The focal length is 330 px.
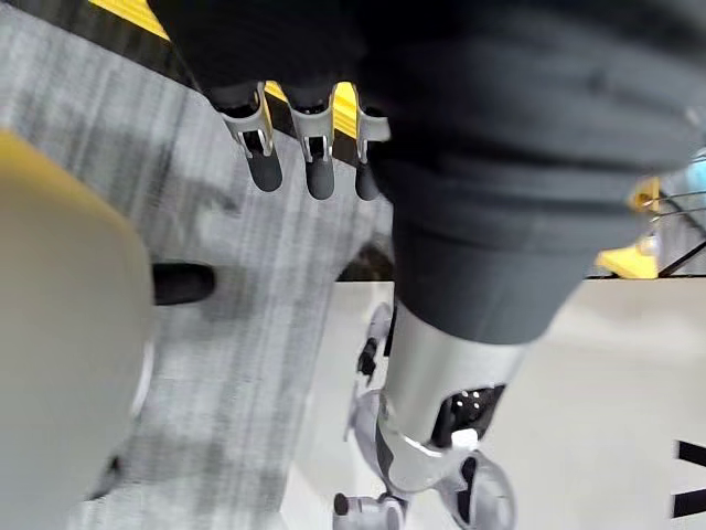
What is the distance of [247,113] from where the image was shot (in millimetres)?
126

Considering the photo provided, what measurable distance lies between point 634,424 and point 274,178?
1.008 ft

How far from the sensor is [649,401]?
24.5cm

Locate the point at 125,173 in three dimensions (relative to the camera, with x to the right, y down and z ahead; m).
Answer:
(-0.376, -0.158, 0.523)

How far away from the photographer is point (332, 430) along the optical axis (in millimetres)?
605

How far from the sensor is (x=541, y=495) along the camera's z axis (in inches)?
11.19

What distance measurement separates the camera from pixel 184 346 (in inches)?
21.58

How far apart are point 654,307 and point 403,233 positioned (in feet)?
0.980

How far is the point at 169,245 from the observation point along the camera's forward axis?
0.543 metres

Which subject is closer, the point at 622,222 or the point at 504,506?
the point at 622,222

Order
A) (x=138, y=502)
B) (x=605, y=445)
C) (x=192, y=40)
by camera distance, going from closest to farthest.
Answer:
(x=192, y=40), (x=605, y=445), (x=138, y=502)

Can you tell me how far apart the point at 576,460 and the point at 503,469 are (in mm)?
69

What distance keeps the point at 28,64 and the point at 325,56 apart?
0.687m

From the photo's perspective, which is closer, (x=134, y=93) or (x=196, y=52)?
(x=196, y=52)

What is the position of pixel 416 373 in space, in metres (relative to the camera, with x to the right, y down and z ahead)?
(0.012, 0.023, 0.077)

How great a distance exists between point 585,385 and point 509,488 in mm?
119

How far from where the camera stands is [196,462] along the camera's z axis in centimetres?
56.1

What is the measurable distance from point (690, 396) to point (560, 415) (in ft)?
0.300

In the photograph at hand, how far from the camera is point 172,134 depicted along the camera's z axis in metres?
0.561

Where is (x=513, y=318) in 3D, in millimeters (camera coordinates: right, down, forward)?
(28, 8, 61)

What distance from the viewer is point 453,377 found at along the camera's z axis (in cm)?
7.3

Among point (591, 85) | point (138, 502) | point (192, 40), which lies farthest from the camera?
point (138, 502)

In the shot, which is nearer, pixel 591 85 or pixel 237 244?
pixel 591 85
